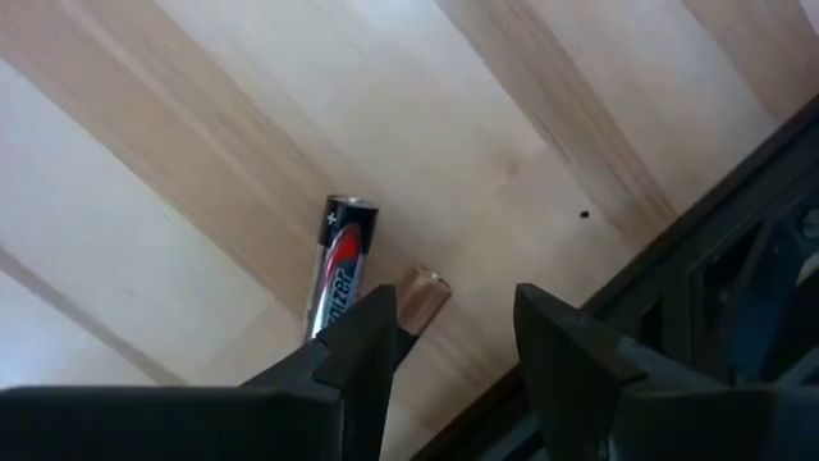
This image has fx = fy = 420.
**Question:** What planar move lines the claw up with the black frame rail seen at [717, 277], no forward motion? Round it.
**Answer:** 7 cm right and 0 cm up, roughly.

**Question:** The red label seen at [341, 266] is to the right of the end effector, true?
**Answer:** no

